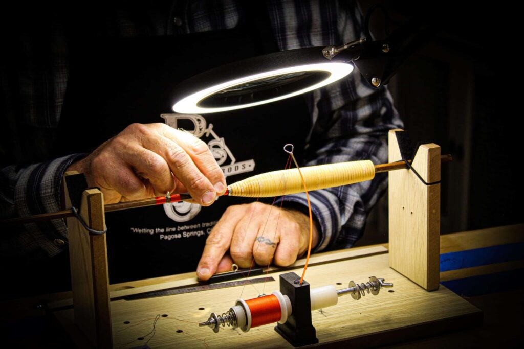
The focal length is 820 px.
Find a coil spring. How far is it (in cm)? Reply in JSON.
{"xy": [365, 287], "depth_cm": 92.4}
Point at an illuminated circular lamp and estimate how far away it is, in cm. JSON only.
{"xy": [258, 82], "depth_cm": 85.5}
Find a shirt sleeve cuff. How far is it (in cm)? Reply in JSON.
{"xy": [44, 200], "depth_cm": 98.3}
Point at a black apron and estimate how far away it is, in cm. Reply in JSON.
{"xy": [143, 100], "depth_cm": 113.9}
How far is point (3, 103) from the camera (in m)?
1.127
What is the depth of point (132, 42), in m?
1.134
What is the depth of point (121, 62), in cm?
113.1
